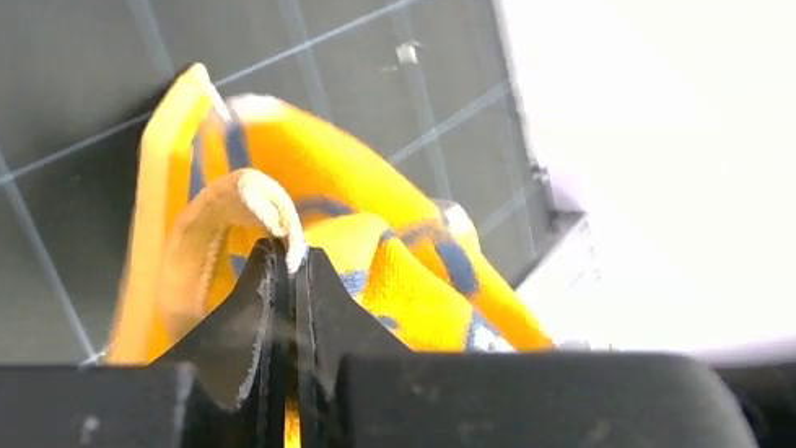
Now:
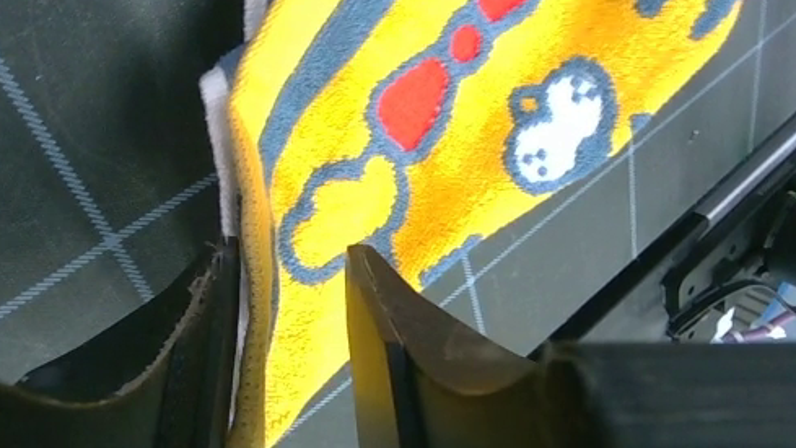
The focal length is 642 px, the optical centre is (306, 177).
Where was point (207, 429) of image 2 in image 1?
on the gripper
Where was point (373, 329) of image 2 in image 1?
on the gripper
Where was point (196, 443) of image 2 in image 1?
on the gripper
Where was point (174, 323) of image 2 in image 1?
on the gripper
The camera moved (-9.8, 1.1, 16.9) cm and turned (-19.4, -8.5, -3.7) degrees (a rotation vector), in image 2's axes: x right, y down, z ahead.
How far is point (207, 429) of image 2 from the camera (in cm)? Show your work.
Match in image 1: it moves with the camera, so can't triangulate
Depth ≈ 9.8 cm
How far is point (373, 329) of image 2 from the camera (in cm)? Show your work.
Match in image 1: it moves with the camera, so can't triangulate
Depth ≈ 9.7 cm
